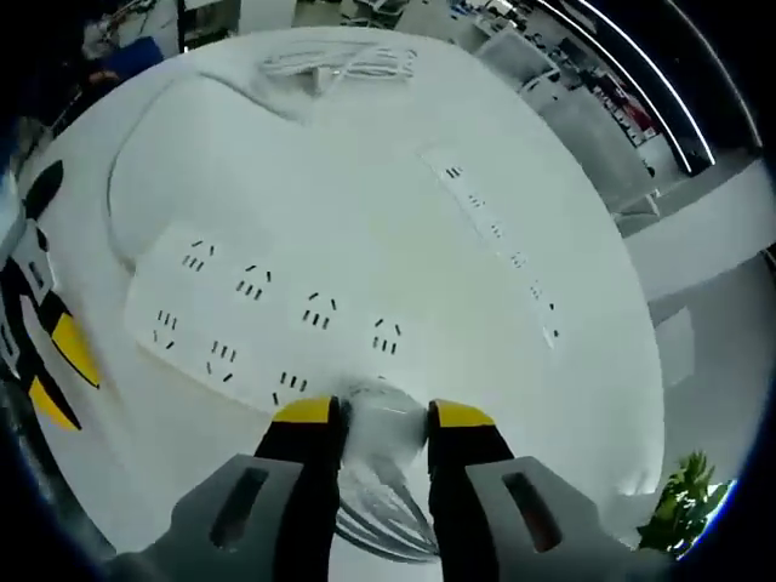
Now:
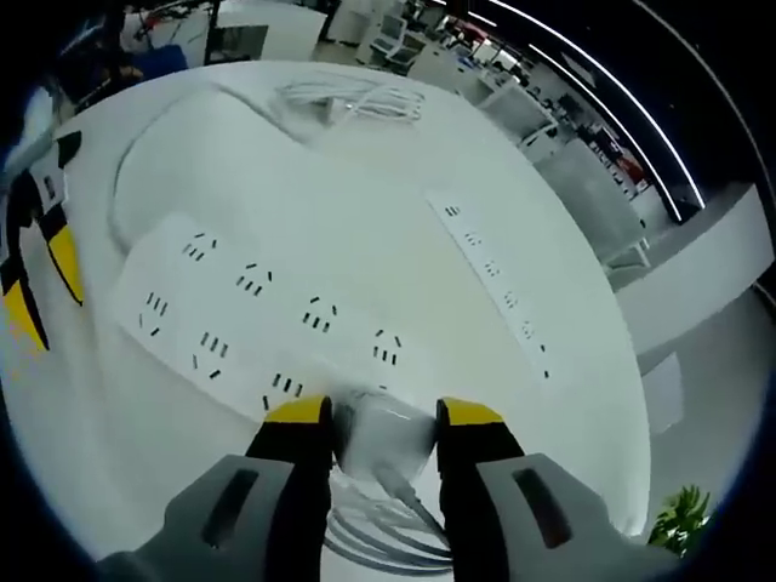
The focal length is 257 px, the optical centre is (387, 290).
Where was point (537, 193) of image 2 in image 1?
[548, 138]
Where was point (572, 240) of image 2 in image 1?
[582, 181]
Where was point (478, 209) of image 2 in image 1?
[507, 155]
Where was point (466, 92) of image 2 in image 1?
[461, 39]
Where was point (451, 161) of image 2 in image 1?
[477, 114]
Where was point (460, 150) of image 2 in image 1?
[481, 103]
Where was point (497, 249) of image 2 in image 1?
[527, 188]
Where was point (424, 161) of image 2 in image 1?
[458, 115]
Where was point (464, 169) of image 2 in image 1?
[489, 120]
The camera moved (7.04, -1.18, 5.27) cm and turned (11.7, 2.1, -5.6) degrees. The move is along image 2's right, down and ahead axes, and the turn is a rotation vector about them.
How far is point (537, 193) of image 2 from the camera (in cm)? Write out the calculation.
In image 1: (548, 138)
Lens distortion: too large to triangulate
Depth by eye ≈ 52.9 cm
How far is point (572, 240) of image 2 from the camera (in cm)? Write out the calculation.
In image 1: (582, 181)
Lens distortion: too large to triangulate
Depth by eye ≈ 52.2 cm
